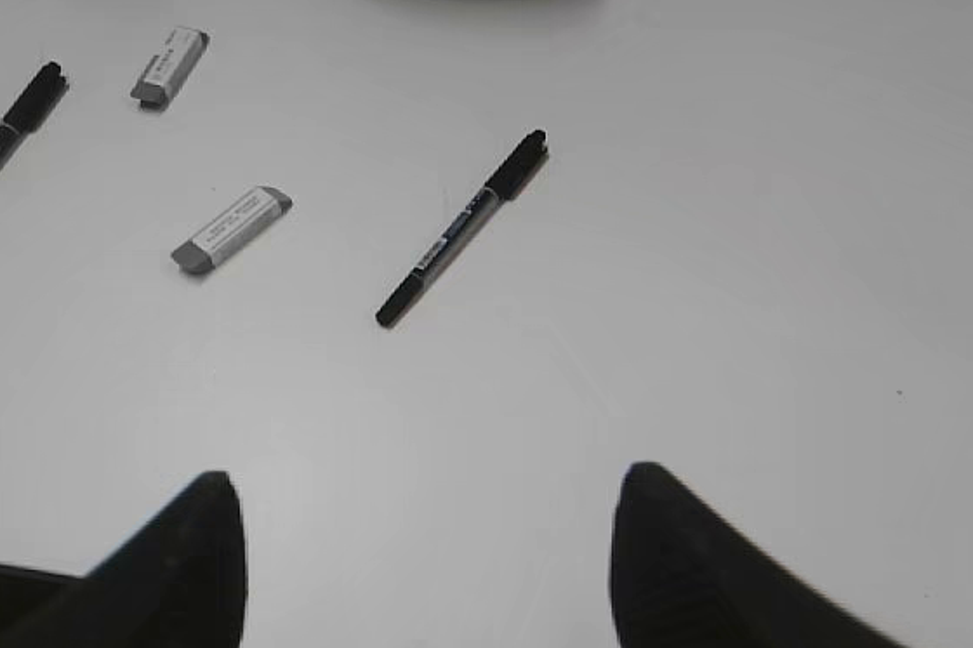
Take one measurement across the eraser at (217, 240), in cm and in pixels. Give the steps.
True size ≈ 6.2 cm
Edge pixels: (183, 269), (280, 191)
Size in the image = √((280 - 183)² + (269 - 191)²) = 124 px
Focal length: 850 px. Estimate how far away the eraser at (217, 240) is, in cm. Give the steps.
Depth = focal length · true size / size in the image = 850 · 6.2 / 124 = 42.5 cm
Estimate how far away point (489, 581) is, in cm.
33.1
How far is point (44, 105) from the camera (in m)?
0.46
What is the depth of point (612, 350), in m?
0.38
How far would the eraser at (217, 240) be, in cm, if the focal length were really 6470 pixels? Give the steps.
Depth = focal length · true size / size in the image = 6470 · 6.2 / 124 = 323.5 cm
